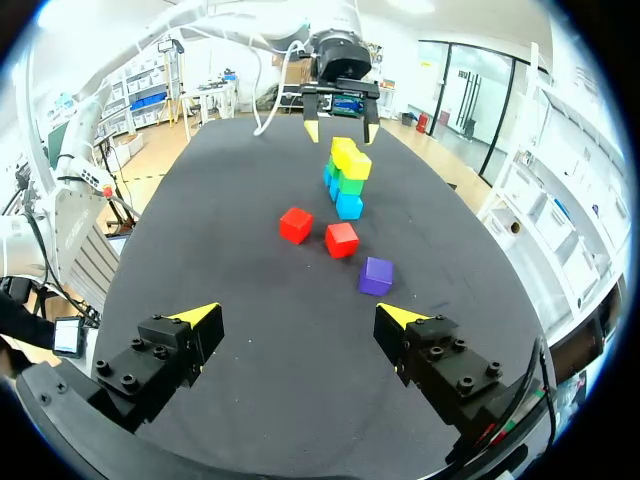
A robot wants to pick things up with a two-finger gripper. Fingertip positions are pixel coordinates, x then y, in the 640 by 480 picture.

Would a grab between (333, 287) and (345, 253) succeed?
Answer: No

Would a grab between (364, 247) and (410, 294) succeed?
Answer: No

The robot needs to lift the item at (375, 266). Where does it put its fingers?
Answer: [[350, 275], [394, 285]]

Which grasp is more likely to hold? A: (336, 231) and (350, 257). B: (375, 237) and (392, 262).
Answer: A

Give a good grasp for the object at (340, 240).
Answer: [[313, 253], [369, 243]]

